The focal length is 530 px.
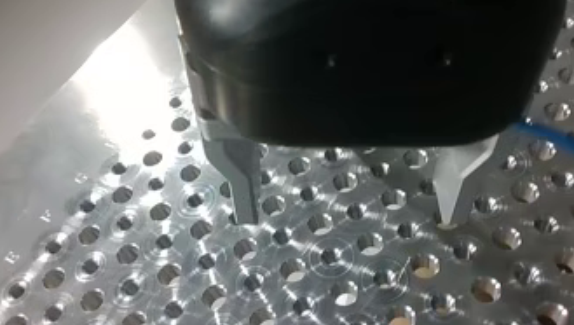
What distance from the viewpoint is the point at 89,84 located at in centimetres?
26.3

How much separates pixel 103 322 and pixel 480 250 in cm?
13.2

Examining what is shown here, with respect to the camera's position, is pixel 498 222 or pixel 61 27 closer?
pixel 498 222

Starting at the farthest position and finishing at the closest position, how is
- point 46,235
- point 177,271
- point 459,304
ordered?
point 46,235 → point 177,271 → point 459,304

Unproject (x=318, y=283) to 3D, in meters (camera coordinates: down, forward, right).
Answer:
(0.041, 0.178, 0.011)

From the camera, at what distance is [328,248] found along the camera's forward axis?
18.5 centimetres

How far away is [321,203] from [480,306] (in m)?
0.066

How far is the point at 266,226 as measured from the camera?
0.643ft

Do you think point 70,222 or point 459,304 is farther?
point 70,222

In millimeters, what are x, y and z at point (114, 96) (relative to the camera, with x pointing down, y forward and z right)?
(-30, 255, -81)

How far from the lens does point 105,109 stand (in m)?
0.251

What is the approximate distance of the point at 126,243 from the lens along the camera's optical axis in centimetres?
20.3

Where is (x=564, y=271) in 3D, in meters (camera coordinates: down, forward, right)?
(0.035, 0.164, 0.088)

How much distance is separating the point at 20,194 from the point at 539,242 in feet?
0.672

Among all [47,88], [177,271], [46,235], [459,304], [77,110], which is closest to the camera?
[459,304]

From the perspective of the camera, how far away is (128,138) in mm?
237

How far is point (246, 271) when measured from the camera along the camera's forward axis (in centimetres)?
18.6

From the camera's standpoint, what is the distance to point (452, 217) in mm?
170

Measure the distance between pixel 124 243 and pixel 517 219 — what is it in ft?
0.470

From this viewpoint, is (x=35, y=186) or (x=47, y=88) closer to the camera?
(x=35, y=186)

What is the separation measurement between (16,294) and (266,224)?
0.315 feet

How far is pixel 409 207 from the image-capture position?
0.188 metres
